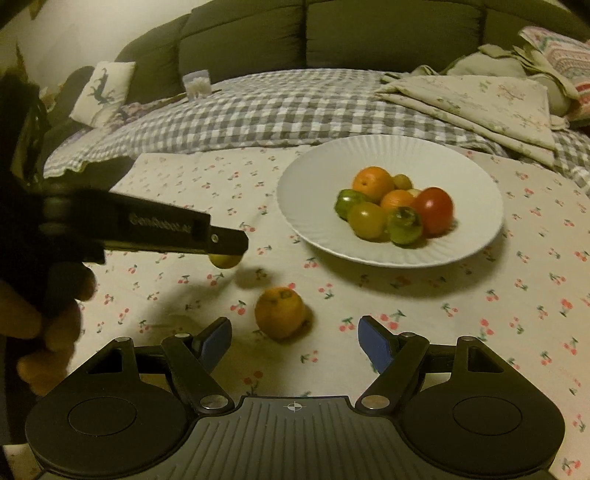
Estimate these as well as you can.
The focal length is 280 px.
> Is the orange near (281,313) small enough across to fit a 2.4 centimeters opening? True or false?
False.
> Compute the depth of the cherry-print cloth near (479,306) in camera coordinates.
Somewhere near 17.1 centimeters.
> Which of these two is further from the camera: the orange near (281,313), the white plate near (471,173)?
I'd go with the white plate.
